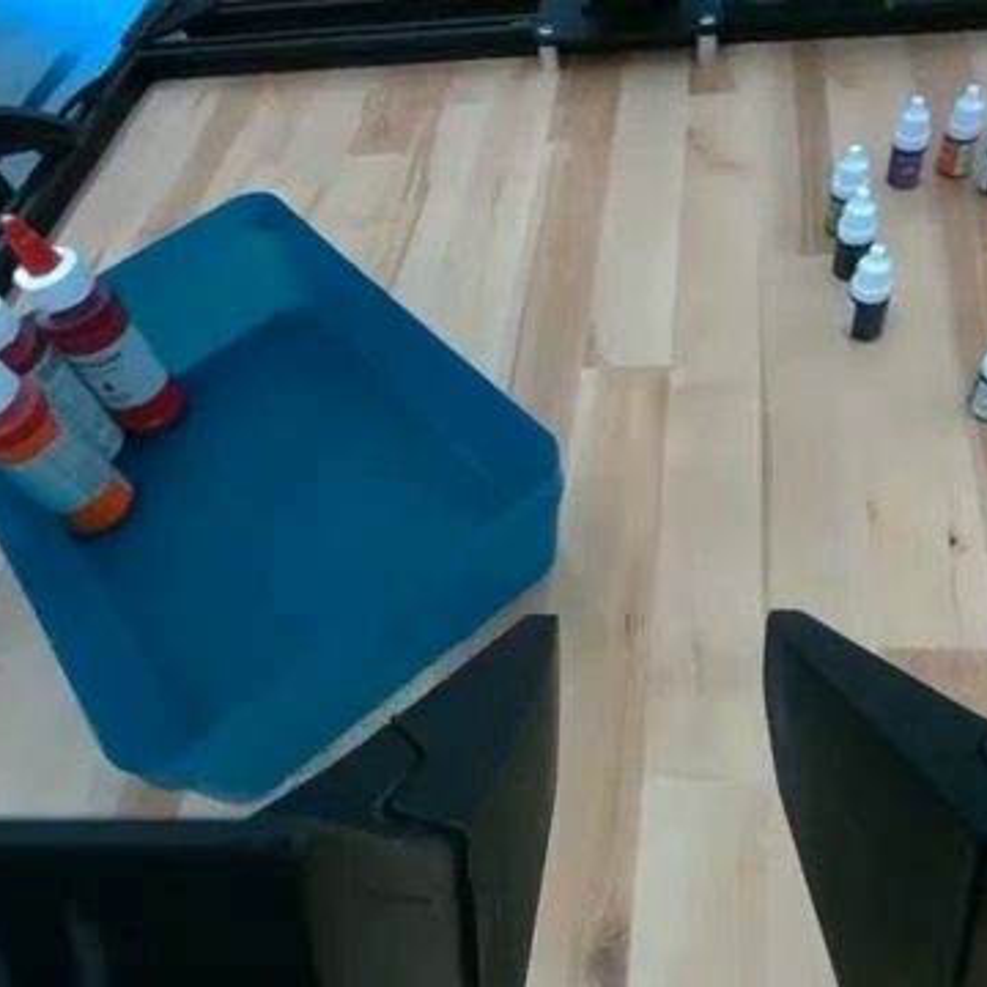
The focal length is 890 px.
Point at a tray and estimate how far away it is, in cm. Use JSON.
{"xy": [341, 525], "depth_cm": 40.4}
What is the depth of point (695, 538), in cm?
38.0
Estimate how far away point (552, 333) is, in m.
0.460
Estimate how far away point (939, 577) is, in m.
0.356
